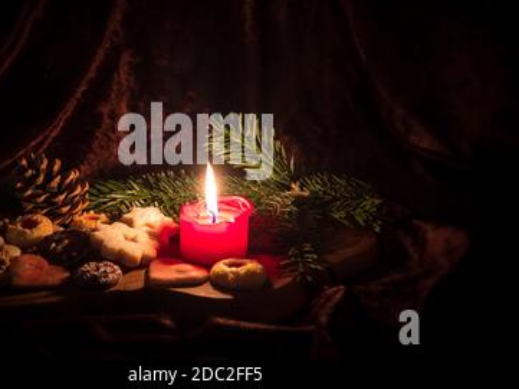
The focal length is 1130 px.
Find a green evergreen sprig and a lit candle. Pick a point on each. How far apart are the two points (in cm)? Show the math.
Green evergreen sprig: at (268, 196), depth ≈ 100.6 cm
Lit candle: at (214, 225), depth ≈ 91.3 cm
Gap in the image plane ≈ 5.3 cm
Depth gap = 100.6 − 91.3 = 9.3 cm
Distance = √(gap in the image plane² + depth gap²) = √(5.3² + 9.3²) = 10.7 cm
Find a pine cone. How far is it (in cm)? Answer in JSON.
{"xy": [51, 189], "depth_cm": 98.6}
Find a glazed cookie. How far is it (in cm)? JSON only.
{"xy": [124, 244], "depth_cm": 91.2}
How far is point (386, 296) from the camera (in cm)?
91.4
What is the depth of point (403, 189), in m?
1.095
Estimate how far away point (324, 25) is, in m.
1.146
